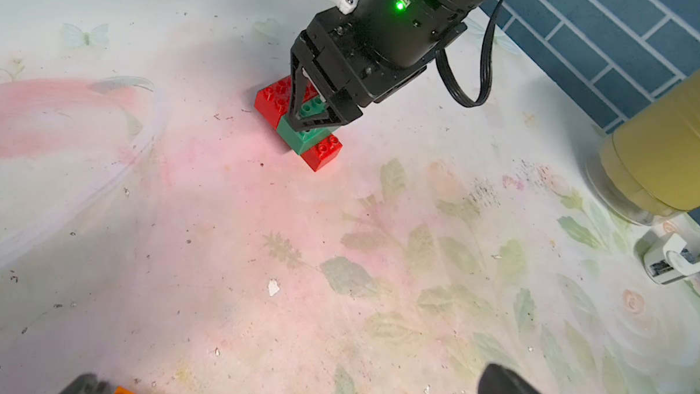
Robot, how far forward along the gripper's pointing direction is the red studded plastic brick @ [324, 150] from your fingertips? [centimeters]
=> around 25.4 centimeters
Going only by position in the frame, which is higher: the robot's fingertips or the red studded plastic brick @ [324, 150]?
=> the red studded plastic brick @ [324, 150]
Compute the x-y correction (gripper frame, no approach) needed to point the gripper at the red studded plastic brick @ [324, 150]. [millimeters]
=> right by 27 millimeters; down by 69 millimeters
